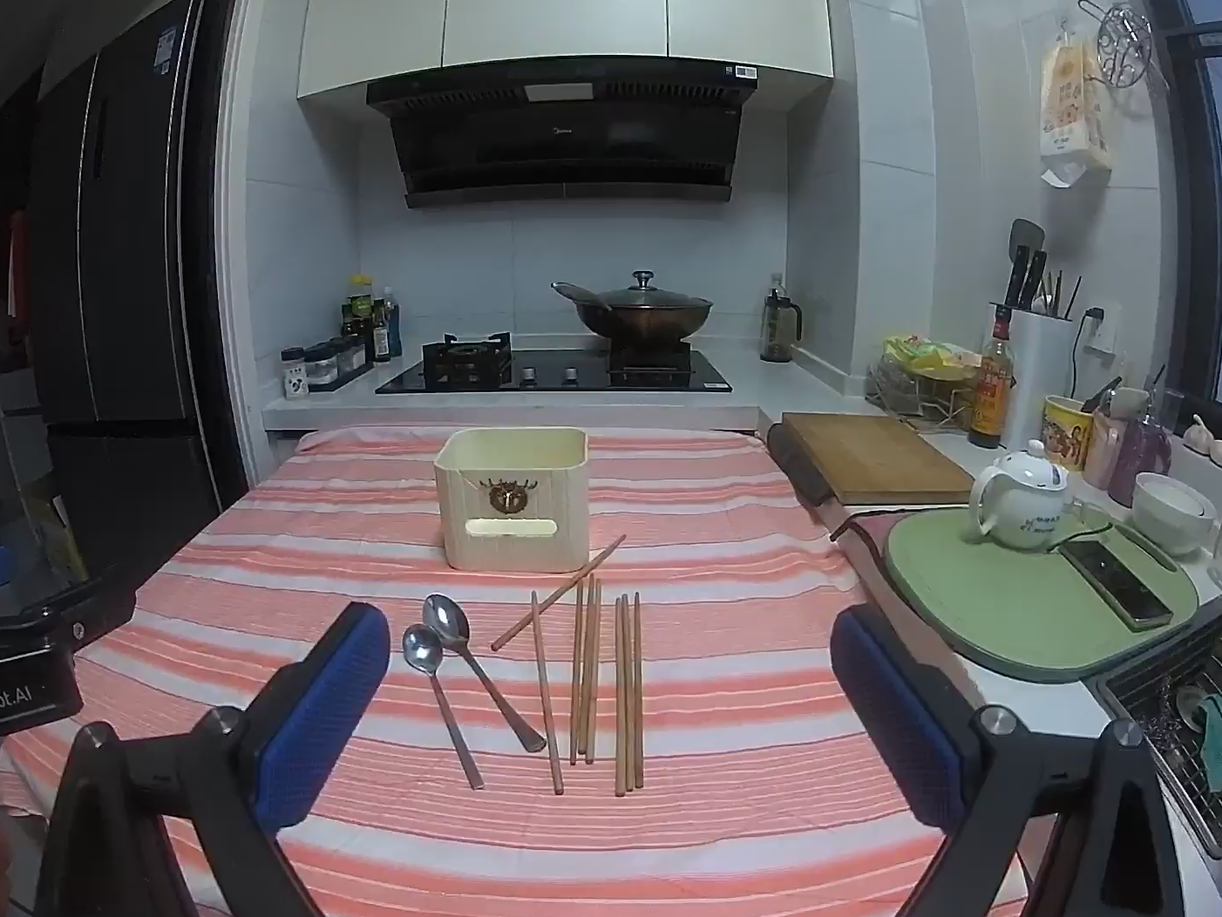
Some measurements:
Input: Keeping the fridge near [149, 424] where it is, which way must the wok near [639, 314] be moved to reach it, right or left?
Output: left
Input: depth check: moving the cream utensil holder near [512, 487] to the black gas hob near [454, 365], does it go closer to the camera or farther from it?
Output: farther
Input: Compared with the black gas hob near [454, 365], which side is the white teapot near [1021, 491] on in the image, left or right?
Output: right
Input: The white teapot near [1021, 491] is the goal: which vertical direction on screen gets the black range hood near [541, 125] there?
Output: down
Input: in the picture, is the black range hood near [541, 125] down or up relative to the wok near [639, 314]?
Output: up
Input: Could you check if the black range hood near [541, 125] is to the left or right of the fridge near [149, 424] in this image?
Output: right
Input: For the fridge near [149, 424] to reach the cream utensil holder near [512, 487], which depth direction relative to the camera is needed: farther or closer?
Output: closer
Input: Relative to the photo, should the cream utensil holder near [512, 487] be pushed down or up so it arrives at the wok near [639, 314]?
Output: up
